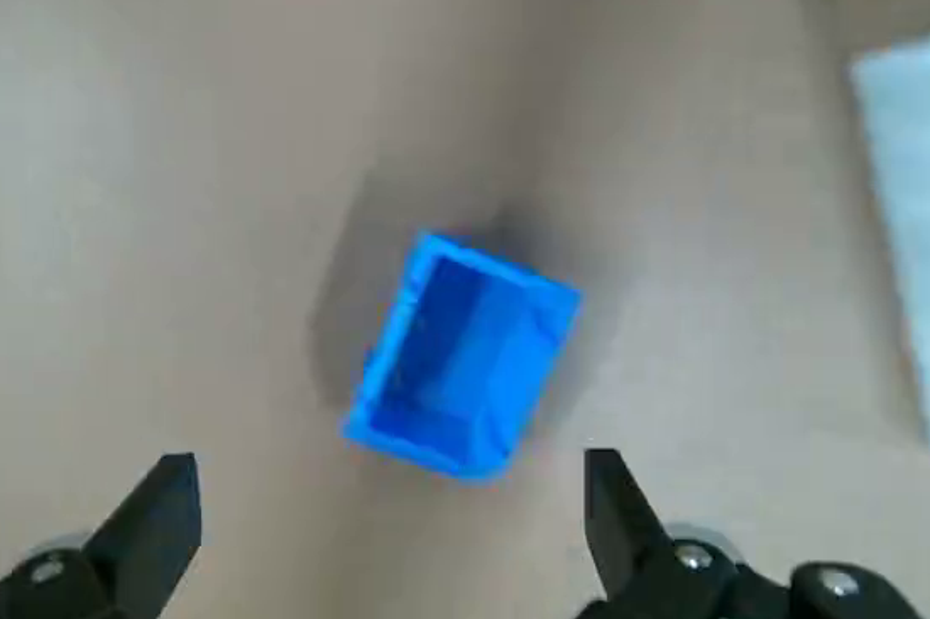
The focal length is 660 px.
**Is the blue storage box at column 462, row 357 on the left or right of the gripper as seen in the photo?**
right

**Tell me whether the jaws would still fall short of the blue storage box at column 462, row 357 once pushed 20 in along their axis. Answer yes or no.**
No.

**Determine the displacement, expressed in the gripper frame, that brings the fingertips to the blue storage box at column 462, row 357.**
Right 1.2 in, then down 3.7 in, then forward 14.1 in.

